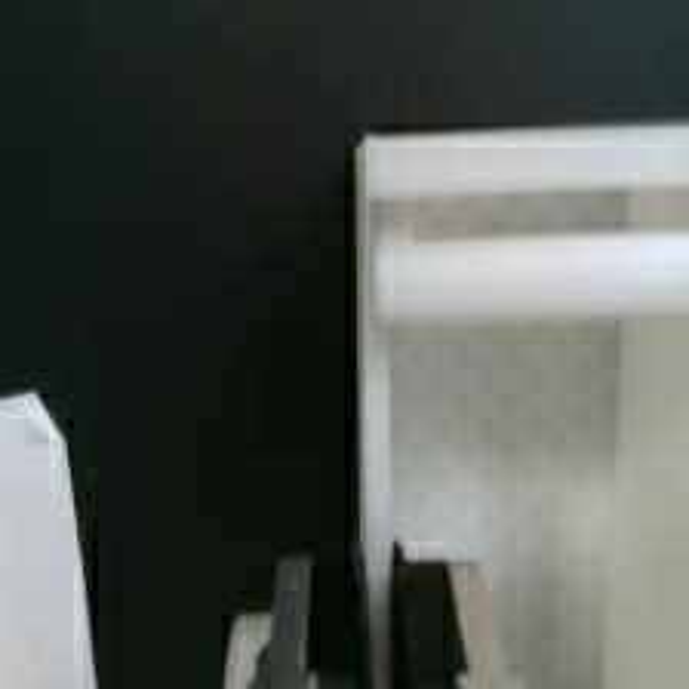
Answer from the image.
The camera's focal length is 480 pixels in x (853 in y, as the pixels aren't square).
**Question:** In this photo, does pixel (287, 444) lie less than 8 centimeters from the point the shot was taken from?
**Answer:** No

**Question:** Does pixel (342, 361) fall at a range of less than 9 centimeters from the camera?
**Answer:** No

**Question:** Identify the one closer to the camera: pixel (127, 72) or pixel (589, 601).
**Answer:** Pixel (127, 72)

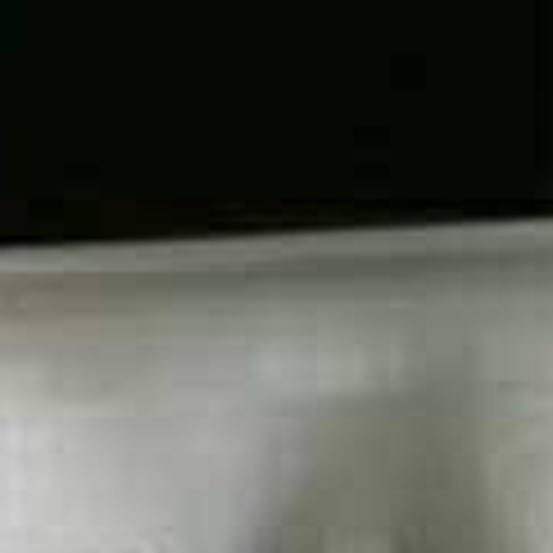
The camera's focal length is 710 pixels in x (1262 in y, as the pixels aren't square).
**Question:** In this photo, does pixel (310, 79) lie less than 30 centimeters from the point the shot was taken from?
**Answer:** Yes

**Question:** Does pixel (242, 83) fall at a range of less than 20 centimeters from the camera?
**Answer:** Yes

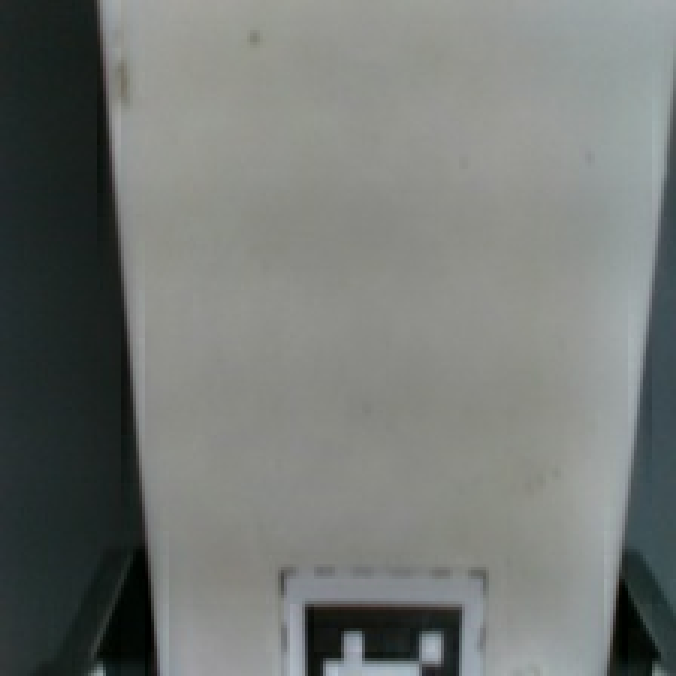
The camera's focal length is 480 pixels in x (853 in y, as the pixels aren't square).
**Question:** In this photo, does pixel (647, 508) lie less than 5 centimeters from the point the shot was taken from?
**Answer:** No

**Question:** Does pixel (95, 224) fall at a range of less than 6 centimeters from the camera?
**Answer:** No

